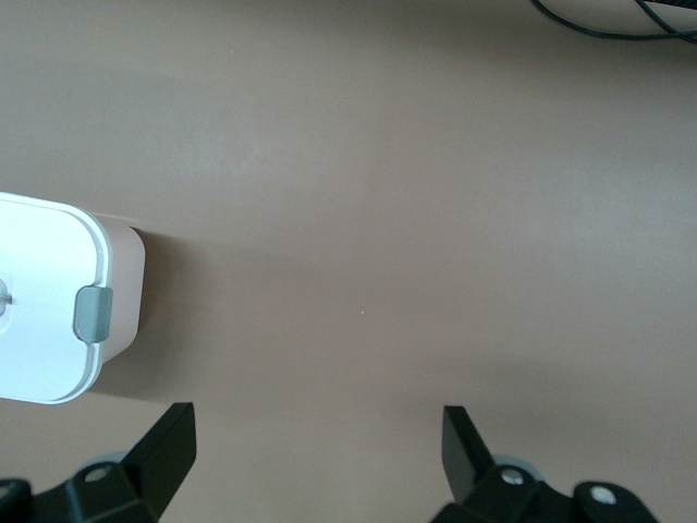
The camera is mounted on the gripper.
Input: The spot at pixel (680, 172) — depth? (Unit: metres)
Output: 0.598 m
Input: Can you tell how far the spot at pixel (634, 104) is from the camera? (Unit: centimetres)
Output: 59.3 cm
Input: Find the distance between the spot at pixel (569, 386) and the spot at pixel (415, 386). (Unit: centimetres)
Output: 22.9 cm
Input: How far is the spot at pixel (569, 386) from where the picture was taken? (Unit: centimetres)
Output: 62.5 cm
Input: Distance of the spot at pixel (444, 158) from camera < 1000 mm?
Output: Yes
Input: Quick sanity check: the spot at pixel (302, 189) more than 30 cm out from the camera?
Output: Yes
